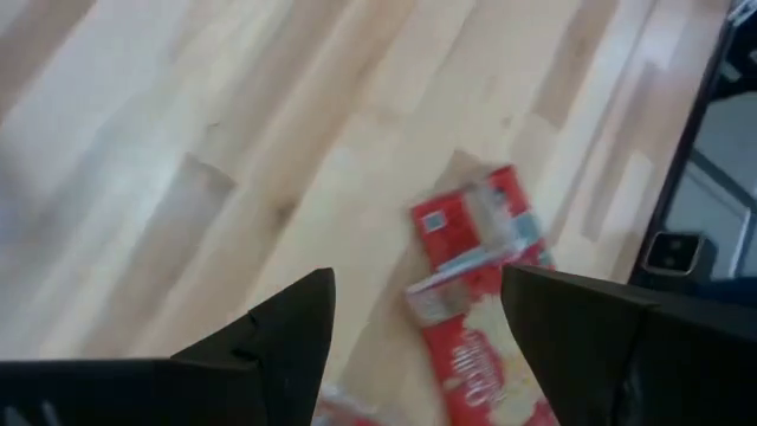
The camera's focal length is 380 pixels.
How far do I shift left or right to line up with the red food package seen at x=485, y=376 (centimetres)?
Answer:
8.2 cm right
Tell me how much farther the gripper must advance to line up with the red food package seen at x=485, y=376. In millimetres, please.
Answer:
175 mm
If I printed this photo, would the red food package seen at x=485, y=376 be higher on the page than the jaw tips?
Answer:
no
